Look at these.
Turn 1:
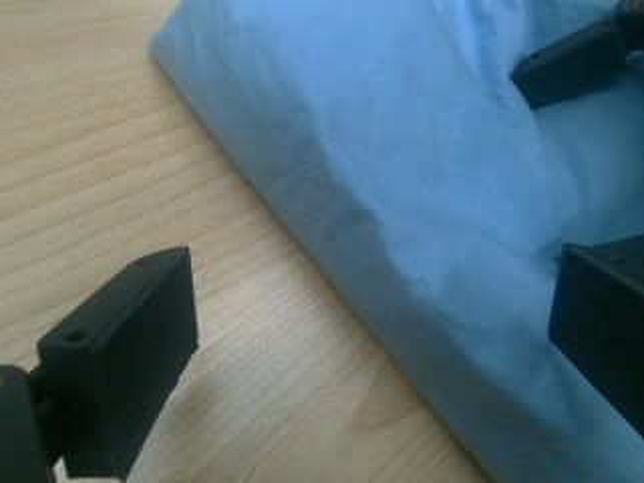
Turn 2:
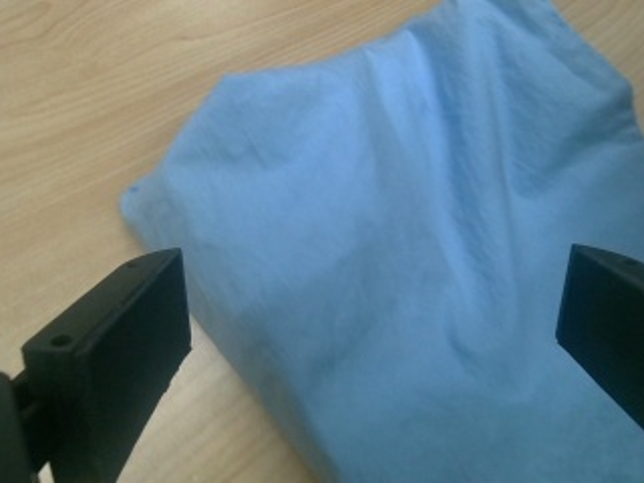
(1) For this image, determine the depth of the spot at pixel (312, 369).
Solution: 151 millimeters.
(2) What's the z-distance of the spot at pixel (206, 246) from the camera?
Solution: 152 millimeters.
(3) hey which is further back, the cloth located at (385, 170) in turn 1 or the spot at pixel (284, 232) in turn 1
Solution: The spot at pixel (284, 232) in turn 1.
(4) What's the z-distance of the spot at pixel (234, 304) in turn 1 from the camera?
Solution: 132 millimeters.
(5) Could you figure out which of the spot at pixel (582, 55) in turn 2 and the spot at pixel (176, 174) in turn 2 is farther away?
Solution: The spot at pixel (582, 55) in turn 2.
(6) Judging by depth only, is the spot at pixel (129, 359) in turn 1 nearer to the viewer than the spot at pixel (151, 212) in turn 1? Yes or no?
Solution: Yes.
